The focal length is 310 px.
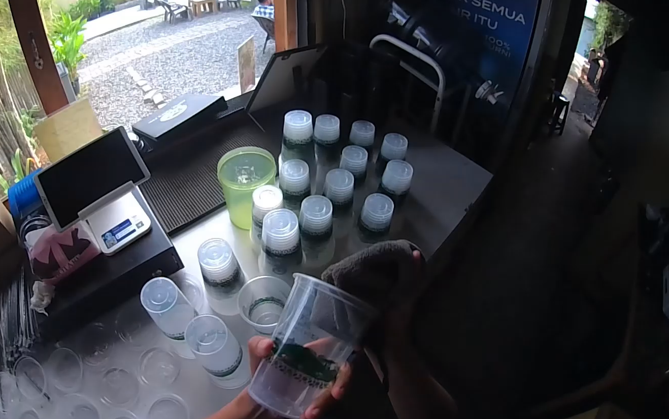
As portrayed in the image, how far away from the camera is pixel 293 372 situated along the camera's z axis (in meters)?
0.22

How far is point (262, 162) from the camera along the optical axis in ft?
2.31

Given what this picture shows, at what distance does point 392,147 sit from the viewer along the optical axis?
0.70 m

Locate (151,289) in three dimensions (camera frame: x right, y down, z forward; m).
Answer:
(-0.250, 0.118, 0.374)

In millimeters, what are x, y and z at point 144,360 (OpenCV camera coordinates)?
(-332, 287, 447)

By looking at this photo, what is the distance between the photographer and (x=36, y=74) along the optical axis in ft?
1.45

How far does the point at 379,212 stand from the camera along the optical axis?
0.59 meters

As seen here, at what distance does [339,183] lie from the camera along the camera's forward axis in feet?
2.05

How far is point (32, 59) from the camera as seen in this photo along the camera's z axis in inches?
15.87

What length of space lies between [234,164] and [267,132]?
0.29 metres

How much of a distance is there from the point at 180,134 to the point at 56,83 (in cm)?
50.4

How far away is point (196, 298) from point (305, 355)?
423 mm

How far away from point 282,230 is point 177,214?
34.4 centimetres

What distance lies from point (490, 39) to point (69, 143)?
1.37 metres

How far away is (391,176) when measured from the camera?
24.77 inches

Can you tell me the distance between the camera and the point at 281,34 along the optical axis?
2.994 feet

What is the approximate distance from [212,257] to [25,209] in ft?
1.56

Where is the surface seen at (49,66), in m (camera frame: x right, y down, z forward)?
(-0.676, -0.340, 0.455)
